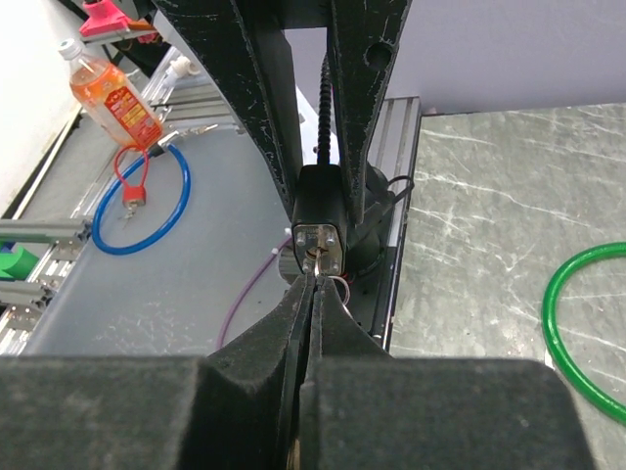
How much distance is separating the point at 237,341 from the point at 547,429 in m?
0.07

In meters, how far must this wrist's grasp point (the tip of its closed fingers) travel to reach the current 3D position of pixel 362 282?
0.35

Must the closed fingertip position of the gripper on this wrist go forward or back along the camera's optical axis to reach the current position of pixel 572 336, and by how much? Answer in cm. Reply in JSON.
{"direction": "forward", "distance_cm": 24.5}

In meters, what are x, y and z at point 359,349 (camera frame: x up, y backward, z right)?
(-0.022, -0.083, 0.009)

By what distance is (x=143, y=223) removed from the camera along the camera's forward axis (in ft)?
2.23

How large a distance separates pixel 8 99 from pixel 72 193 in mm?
659

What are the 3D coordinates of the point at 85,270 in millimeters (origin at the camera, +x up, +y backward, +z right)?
(-55, -664, -348)

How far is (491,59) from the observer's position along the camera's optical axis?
568mm

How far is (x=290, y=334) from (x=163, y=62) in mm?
1068

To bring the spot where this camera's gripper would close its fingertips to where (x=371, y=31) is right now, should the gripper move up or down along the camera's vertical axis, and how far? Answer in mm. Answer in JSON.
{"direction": "up", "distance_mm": 71}

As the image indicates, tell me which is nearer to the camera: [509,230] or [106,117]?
[509,230]

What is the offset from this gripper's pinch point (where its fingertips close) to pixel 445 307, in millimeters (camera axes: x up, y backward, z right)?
(-60, -302, 142)

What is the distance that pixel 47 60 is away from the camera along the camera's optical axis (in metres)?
2.62

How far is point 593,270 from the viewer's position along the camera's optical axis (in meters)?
0.42

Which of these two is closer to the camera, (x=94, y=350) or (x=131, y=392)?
(x=131, y=392)

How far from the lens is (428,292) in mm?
468

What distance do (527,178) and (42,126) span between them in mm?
2831

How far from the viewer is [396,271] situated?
19.34 inches

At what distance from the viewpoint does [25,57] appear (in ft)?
8.14

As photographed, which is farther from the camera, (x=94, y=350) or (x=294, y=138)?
(x=94, y=350)

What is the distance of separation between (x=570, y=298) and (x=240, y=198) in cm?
45.1

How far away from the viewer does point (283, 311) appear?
0.11 m

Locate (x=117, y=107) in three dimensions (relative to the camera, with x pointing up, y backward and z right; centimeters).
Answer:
(21.5, -72.4, -32.7)

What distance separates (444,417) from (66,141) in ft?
10.07

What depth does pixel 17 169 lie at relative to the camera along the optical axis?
2.38 metres

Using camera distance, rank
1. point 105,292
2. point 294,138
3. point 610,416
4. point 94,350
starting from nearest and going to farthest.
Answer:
1. point 294,138
2. point 610,416
3. point 94,350
4. point 105,292

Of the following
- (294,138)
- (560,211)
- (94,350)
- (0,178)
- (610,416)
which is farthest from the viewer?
(0,178)
